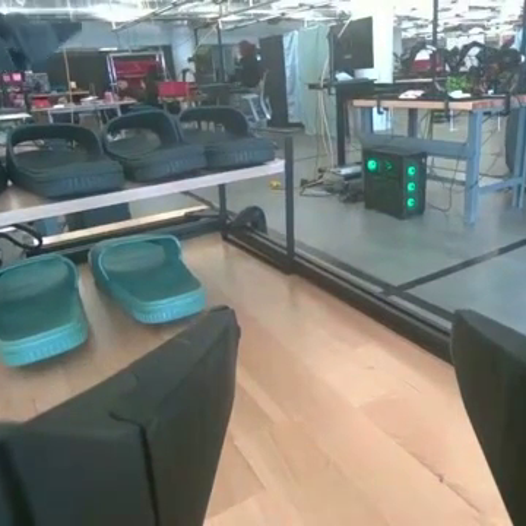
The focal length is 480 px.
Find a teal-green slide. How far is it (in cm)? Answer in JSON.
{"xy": [143, 275], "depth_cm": 58.2}
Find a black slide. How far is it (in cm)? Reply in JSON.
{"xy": [59, 170], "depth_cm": 46.5}
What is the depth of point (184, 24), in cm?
426.1
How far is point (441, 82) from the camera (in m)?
3.371
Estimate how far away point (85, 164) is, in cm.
47.6
